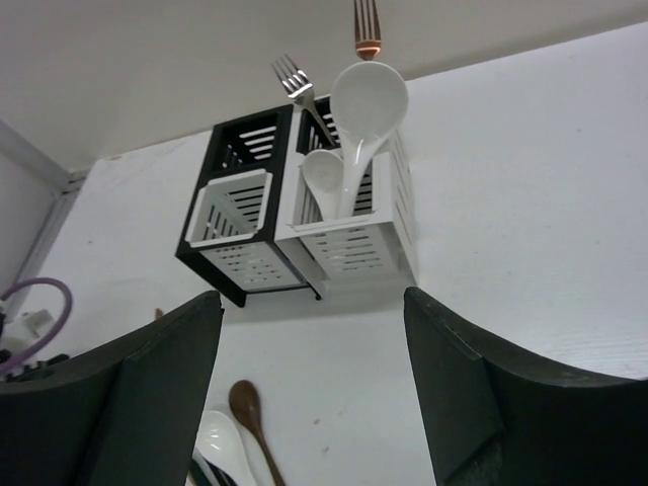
- pixel (377, 392) camera distance: 38.2 cm
- copper fork position in the image: (365, 25)
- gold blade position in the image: No gold blade in view
- farther from camera (pixel (365, 288) vs pixel (93, 107)): Pixel (93, 107)
- silver fork in view: Y
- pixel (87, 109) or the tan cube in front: No tan cube in this image
- taller white soup spoon in view: Y
- further back: pixel (571, 95) or the shorter white soup spoon: Pixel (571, 95)
